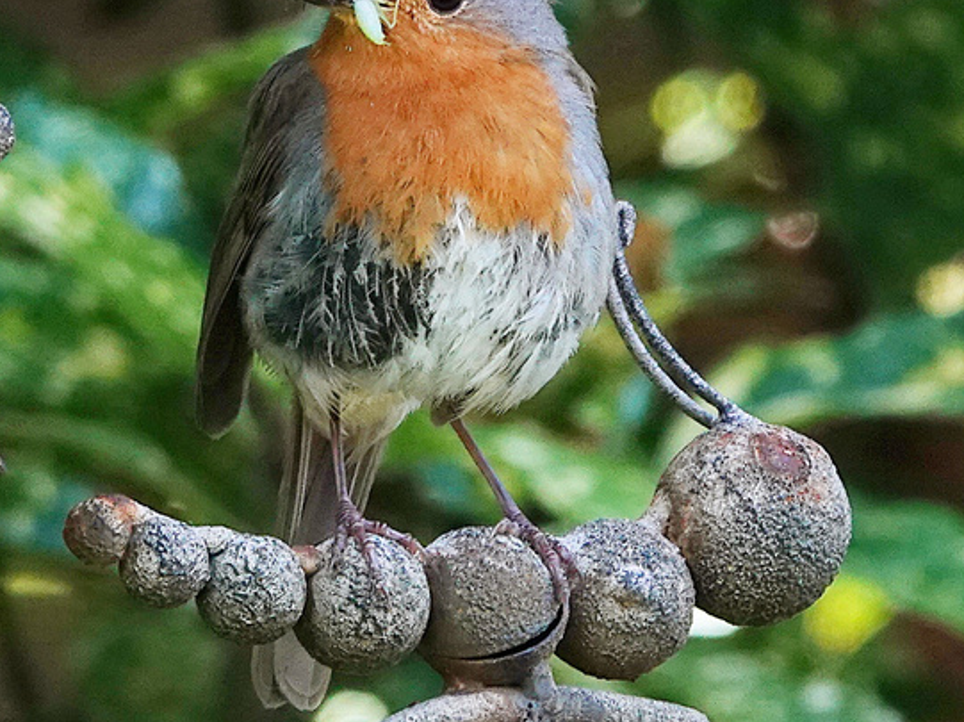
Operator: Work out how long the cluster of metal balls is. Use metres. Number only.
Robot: 0.114
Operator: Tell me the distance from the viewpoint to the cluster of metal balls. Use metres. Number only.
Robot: 0.683
